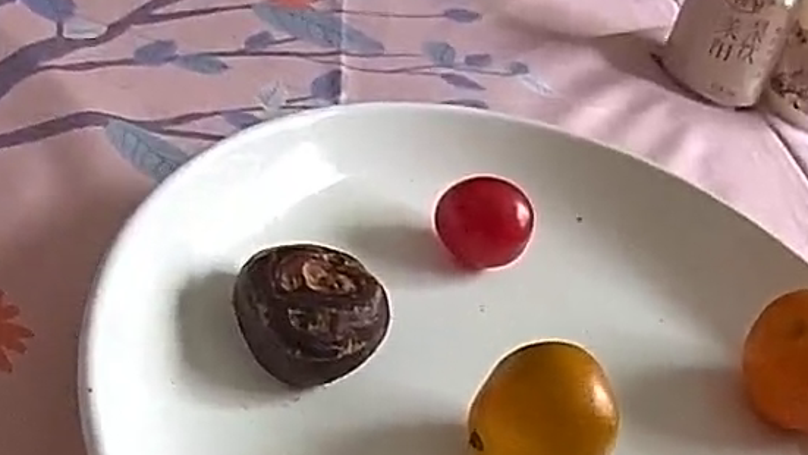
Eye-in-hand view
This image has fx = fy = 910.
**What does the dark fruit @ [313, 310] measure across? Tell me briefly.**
The true width of the dark fruit @ [313, 310] is 3.9 cm.

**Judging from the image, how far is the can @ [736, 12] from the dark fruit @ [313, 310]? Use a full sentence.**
Between the can @ [736, 12] and the dark fruit @ [313, 310], the distance is 35.3 cm.

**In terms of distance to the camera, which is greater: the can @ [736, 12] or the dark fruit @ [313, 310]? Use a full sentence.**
Between the can @ [736, 12] and the dark fruit @ [313, 310], the one lying at greater depth is the can.

